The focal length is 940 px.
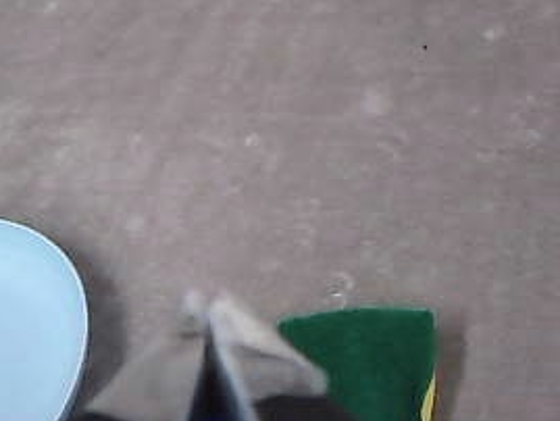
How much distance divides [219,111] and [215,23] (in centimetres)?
9.0

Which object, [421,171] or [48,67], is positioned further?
[48,67]

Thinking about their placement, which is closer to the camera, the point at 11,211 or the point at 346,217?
the point at 346,217

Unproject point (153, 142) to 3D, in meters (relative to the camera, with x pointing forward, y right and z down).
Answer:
(0.561, -0.077, -0.041)

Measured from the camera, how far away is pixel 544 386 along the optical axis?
16.15 inches

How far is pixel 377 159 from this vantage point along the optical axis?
0.516 meters

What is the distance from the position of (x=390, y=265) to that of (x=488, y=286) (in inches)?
1.85

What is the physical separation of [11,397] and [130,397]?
37.6cm

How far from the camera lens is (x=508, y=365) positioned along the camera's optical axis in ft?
1.375

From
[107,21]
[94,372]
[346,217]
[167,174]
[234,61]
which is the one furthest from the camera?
[107,21]

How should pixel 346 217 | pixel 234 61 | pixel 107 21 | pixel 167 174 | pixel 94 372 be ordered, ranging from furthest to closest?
pixel 107 21, pixel 234 61, pixel 167 174, pixel 346 217, pixel 94 372

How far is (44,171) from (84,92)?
7.1cm

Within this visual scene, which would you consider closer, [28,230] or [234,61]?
[28,230]

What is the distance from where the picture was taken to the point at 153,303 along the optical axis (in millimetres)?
479

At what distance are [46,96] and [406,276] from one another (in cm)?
28.5

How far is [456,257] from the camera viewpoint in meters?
0.461

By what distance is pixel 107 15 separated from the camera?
0.662m

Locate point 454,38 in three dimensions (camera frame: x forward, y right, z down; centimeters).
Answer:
(57.0, 10.5, -10.4)

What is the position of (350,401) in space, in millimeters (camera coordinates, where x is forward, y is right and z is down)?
(385, 28, 76)

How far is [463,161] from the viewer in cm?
50.2

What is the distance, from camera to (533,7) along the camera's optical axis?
0.573 m

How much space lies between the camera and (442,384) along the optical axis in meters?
0.419

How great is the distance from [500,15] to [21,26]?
341 mm
